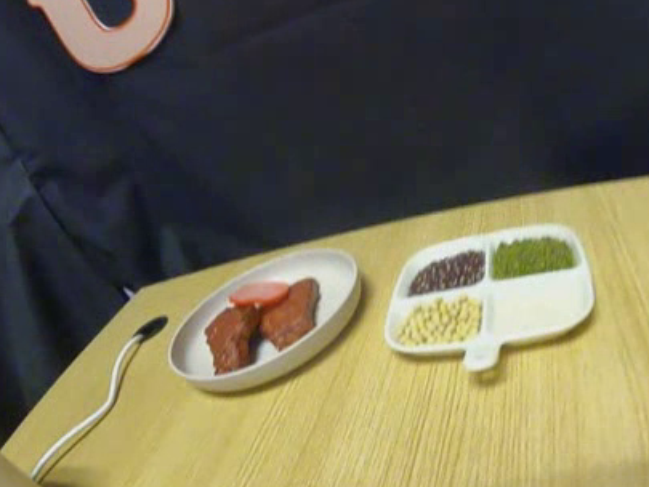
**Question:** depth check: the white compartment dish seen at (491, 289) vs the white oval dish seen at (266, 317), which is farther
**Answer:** Probably the white oval dish.

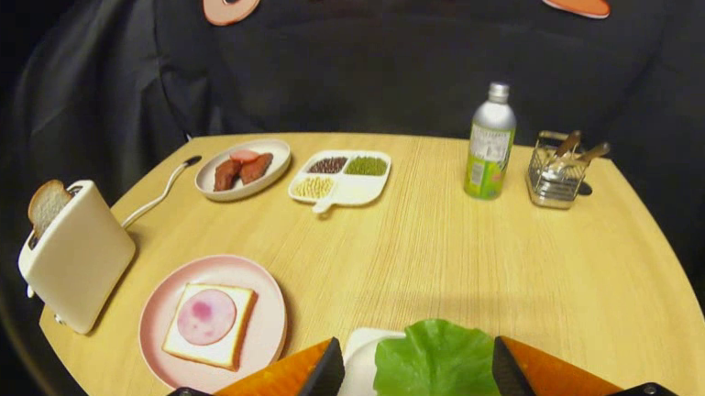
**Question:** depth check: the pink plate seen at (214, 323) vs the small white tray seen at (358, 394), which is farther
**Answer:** Probably the pink plate.

